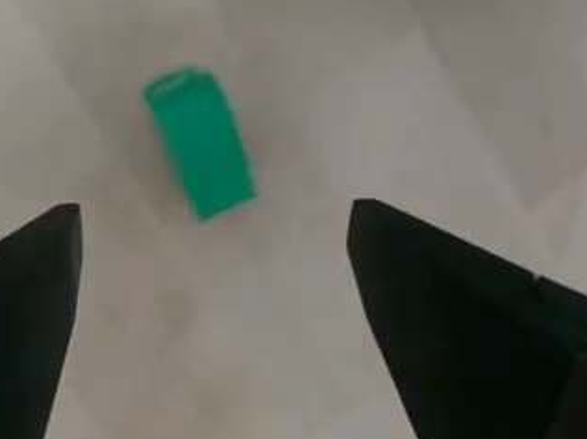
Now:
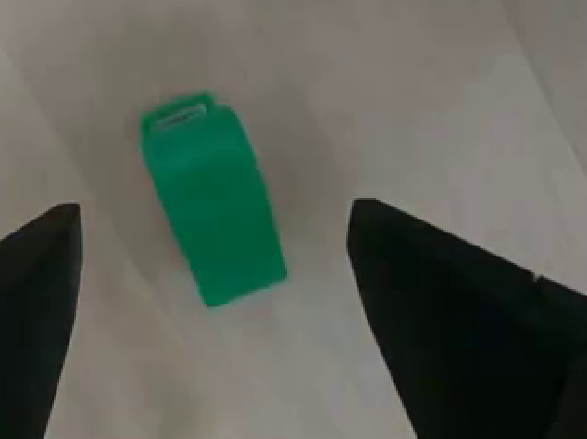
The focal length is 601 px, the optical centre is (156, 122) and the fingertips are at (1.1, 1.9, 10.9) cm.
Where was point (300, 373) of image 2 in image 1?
[271, 271]
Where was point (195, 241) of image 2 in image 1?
[189, 170]
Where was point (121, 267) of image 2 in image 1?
[133, 199]
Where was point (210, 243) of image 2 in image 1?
[200, 168]
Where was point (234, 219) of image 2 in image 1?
[216, 150]
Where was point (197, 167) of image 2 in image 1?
[189, 114]
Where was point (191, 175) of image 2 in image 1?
[185, 120]
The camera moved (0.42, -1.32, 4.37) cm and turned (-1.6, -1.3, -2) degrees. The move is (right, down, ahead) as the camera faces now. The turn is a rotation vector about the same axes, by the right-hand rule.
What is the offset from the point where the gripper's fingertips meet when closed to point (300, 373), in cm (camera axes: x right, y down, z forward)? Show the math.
Same point in image 1: (271, 271)
Lens distortion: small
With the camera's turn undone = (271, 271) rotated by (1.6, 1.3, 2) degrees = (279, 258)
Parallax in y = 258 − 373 = -115 px
Pixels from centre = 258 − 122 = 136 px
Depth = (focal length × move down − pixels from centre × move ahead) ÷ parallax = (601 × (-1.32) − 136 × 4.37) ÷ (-115) = (-793.32 − 594.32) ÷ (-115) = -1387.64 ÷ (-115) = 12.1 cm
Right of the camera = (x − centre x) × depth ÷ focal length = (300 − 156) × 12.1 ÷ 601 = 2.9 cm
Down from the camera = (y − centre y) × depth ÷ focal length = (373 − 122) × 12.1 ÷ 601 = 5.1 cm
Offset = (right, down, depth) − fingertips = (2.9, 5.1, 12.1) − (1.1, 1.9, 10.9) = (1.8, 3.2, 1.2) cm
Would closing now pinch that exact spot? no
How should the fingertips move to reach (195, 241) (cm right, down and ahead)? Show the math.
Same point in image 1: (189, 170)
Lens distortion: small
With the camera's turn undone = (189, 170) rotated by (1.6, 1.3, 2) degrees = (201, 155)
Parallax in y = 155 − 241 = -86 px
Pixels from centre = 155 − 122 = 33 px
Depth = (focal length × move down − pixels from centre × move ahead) ÷ parallax = (601 × (-1.32) − 33 × 4.37) ÷ (-86) = (-793.32 − 144.21) ÷ (-86) = -937.53 ÷ (-86) = 10.9 cm
Right of the camera = (x − centre x) × depth ÷ focal length = (195 − 156) × 10.9 ÷ 601 = 0.7 cm
Down from the camera = (y − centre y) × depth ÷ focal length = (241 − 122) × 10.9 ÷ 601 = 2.2 cm
Offset = (right, down, depth) − fingertips = (0.7, 2.2, 10.9) − (1.1, 1.9, 10.9) = (-0.4, 0.3, 0.0) cm
Would closing now pinch that exact spot? yes
